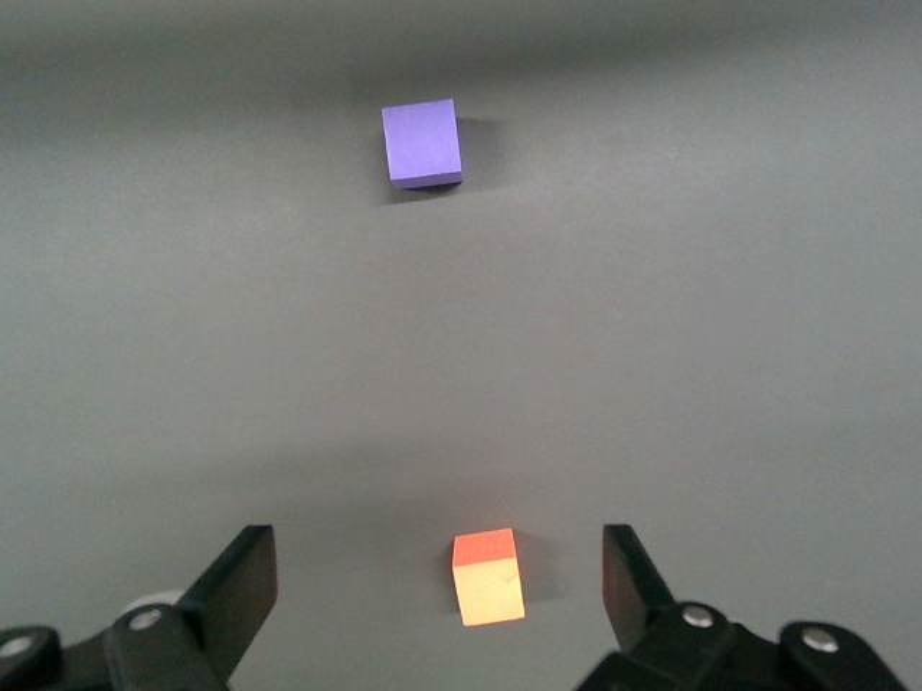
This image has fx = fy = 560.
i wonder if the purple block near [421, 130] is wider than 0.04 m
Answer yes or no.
yes
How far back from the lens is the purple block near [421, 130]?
46.9 cm
